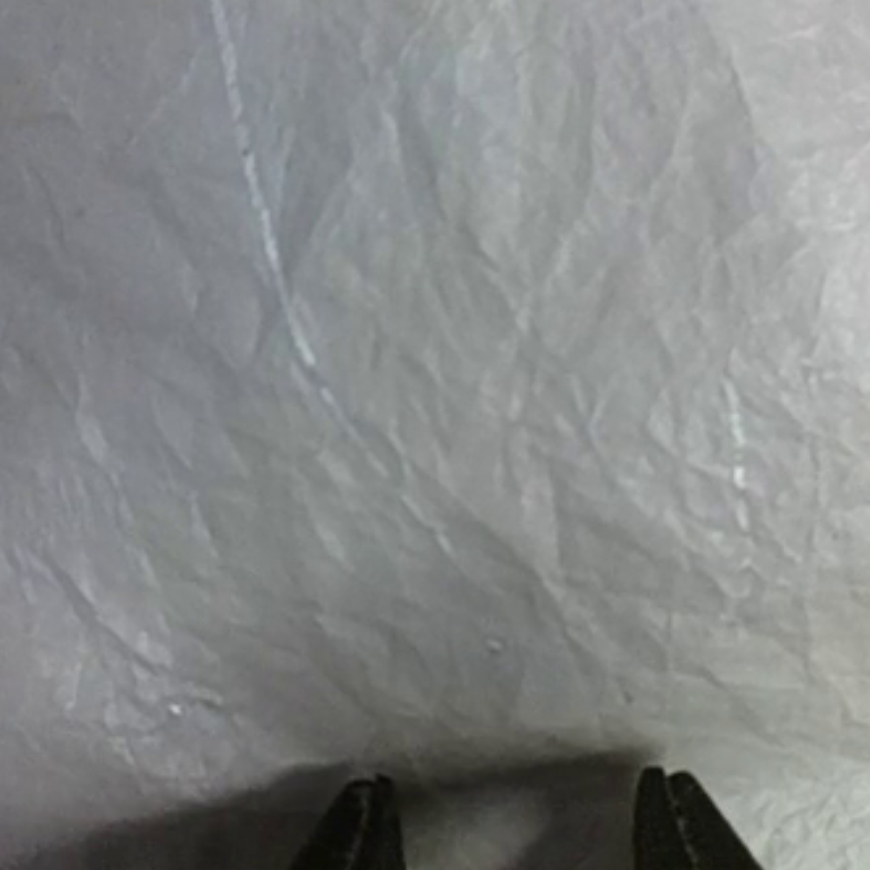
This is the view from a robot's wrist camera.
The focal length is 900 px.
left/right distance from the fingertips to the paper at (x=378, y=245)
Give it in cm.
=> Best guess: 1.6cm to the left.
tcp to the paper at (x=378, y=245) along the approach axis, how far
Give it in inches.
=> 1.4in along the approach axis.
